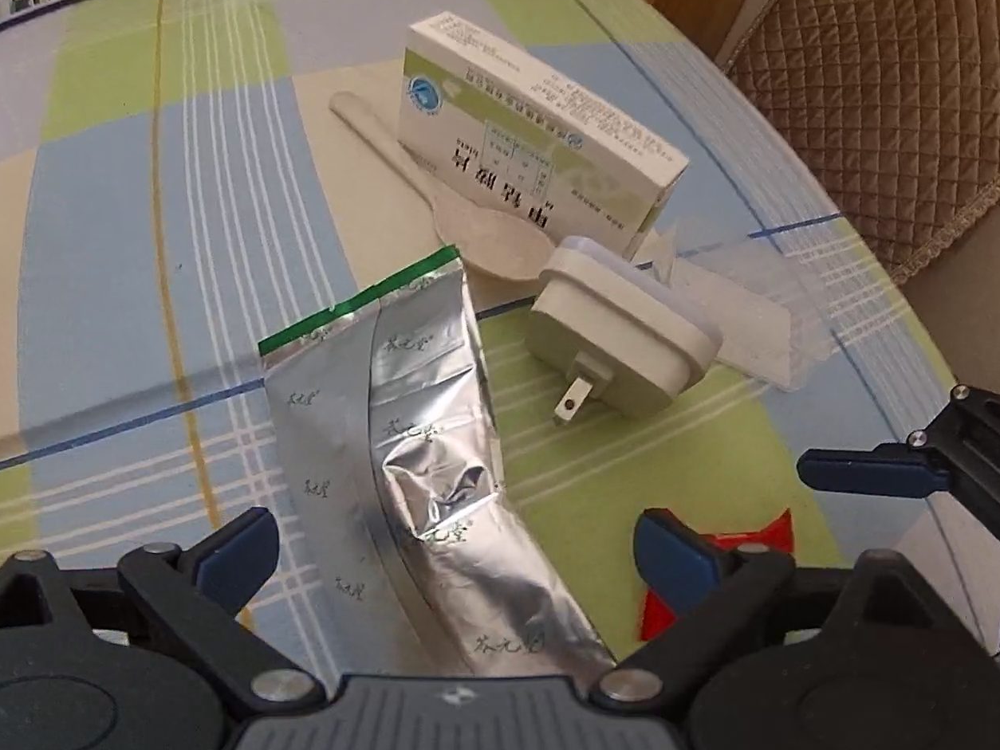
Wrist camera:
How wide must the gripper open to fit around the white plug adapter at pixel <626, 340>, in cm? Approximately 5.4cm.
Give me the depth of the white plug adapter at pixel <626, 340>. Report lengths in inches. I'd say 7.0in.
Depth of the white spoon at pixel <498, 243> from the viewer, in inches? The depth is 9.6in.
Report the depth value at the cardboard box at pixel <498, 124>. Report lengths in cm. It's 21.8cm away.
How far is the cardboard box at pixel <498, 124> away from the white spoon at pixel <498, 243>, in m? Roughly 0.050m.
